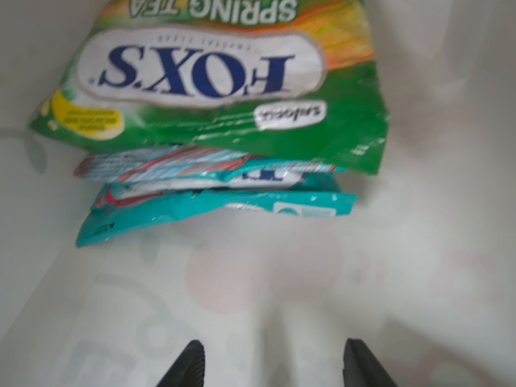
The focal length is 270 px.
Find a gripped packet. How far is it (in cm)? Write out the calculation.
Location: (226, 52)
Endpoints: (89, 33), (374, 55)
Apparent span = √((374 - 89)² + (55 - 33)²) = 286 px
Real span ≈ 13.2 cm
Depth = focal length · real span / apparent span = 270 · 13.2 / 286 = 12.5 cm
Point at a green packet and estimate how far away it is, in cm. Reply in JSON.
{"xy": [125, 210], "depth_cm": 14.4}
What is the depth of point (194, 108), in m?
0.12
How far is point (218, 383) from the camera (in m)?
0.12
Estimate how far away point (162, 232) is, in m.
0.16
